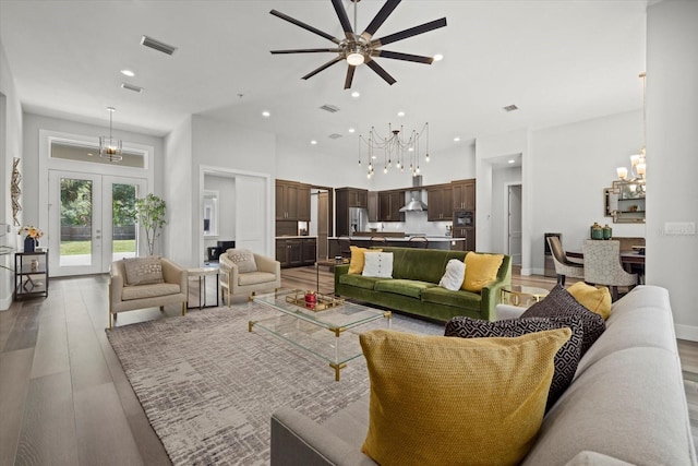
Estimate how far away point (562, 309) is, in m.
1.334
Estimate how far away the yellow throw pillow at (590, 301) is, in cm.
151.3
